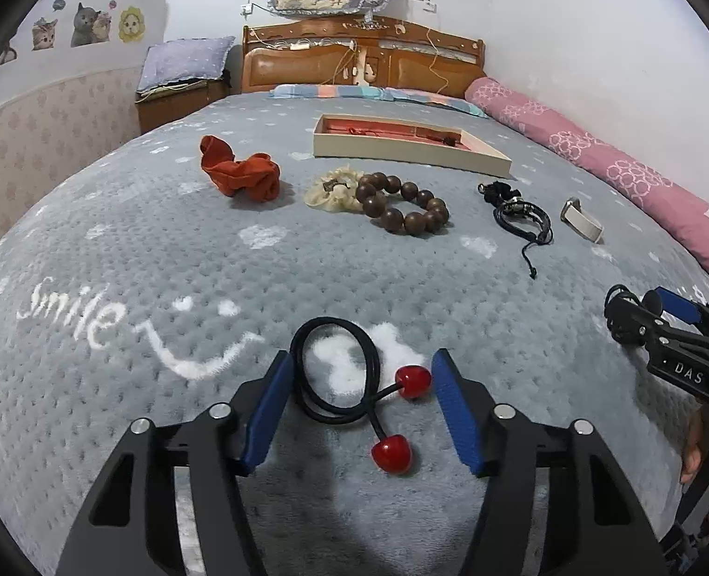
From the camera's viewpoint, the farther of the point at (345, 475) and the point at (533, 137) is the point at (533, 137).
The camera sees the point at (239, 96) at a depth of 1381 millimetres.
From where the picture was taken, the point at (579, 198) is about 421 millimetres away.
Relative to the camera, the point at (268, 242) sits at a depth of 216 millimetres.
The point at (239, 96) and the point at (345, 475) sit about 1929 millimetres from each other.
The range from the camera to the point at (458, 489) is 90 millimetres.
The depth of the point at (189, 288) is 162 millimetres.
